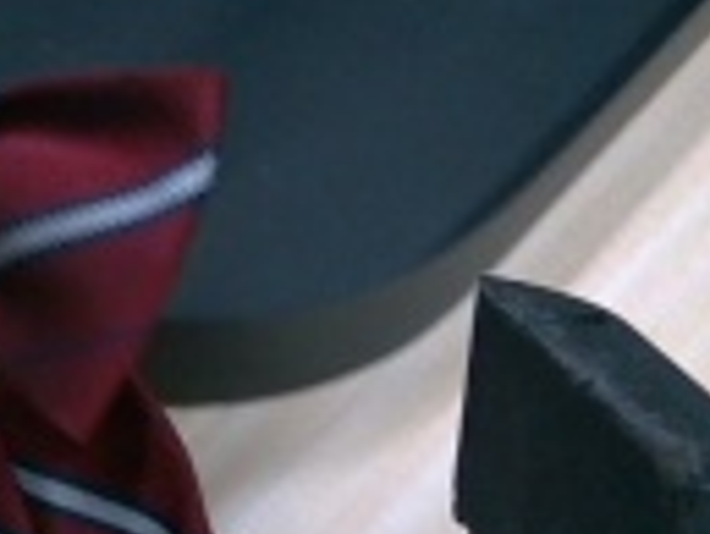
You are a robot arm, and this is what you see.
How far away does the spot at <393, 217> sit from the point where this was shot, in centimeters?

24.8 cm

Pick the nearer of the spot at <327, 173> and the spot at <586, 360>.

the spot at <586, 360>

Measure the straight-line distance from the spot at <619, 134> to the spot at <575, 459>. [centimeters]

18.5 cm

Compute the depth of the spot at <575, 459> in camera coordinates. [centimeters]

8.8 cm

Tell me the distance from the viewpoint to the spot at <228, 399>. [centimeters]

21.9 cm

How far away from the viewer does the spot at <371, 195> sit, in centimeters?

25.1 cm

